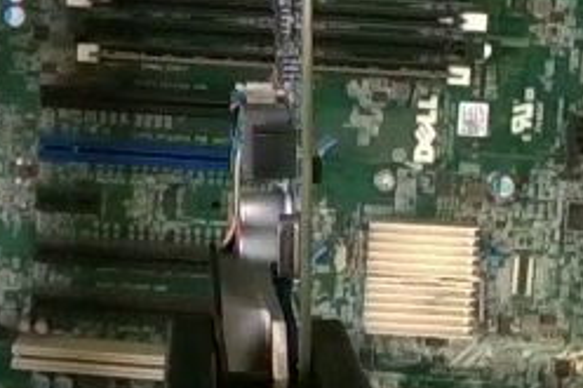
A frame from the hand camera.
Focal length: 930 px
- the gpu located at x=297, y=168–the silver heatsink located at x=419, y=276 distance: 22.9 centimeters
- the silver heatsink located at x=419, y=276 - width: 4.4 centimeters
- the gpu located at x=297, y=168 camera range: 14.6 centimeters
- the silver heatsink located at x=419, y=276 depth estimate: 35.3 centimeters
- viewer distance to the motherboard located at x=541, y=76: 35.5 centimeters
